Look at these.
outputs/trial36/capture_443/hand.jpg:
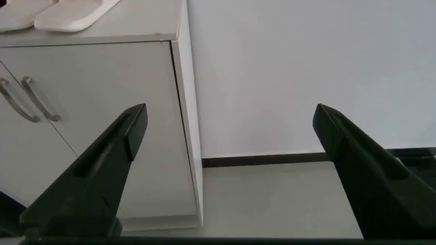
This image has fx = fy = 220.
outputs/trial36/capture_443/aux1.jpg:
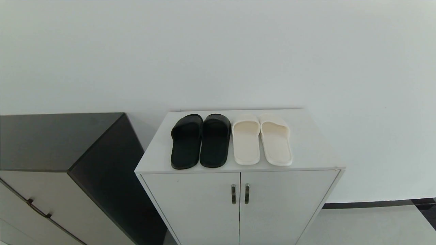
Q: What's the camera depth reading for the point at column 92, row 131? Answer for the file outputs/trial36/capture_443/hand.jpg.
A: about 17.1 in
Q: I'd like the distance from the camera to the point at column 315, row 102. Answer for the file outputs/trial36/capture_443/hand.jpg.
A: about 28.5 in
